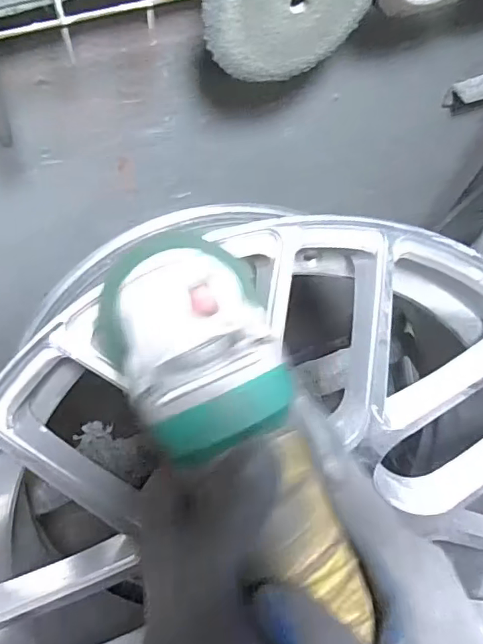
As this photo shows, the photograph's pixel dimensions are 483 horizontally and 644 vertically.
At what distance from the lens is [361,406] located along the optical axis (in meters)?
0.38

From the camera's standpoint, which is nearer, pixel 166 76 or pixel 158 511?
pixel 158 511

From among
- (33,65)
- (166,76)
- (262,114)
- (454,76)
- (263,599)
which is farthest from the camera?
(454,76)

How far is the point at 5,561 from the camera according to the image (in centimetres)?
38.9

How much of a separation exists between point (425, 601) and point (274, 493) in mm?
79

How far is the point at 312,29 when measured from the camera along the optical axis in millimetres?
351

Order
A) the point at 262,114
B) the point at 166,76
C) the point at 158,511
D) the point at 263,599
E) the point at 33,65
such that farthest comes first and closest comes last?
the point at 262,114
the point at 166,76
the point at 33,65
the point at 158,511
the point at 263,599

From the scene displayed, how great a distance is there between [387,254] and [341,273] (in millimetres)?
51

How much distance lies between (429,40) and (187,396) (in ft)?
1.60

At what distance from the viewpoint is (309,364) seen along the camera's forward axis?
2.120ft

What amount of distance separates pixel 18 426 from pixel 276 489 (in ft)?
0.63

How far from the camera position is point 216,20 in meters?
0.32

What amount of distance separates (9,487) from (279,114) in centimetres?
42.4

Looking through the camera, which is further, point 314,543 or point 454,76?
point 454,76

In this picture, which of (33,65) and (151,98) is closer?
(33,65)

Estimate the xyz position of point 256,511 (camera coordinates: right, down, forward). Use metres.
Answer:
(0.006, 0.075, 0.209)

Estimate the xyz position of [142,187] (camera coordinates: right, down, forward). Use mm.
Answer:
(-107, -146, 534)

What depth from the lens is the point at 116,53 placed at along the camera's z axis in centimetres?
37.0

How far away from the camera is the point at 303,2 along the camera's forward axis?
13.04 inches

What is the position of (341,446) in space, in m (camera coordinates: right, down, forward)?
(0.046, 0.057, 0.242)

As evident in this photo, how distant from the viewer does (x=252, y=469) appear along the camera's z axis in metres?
0.21

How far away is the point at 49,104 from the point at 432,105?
0.47 metres

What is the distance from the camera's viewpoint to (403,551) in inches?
8.94
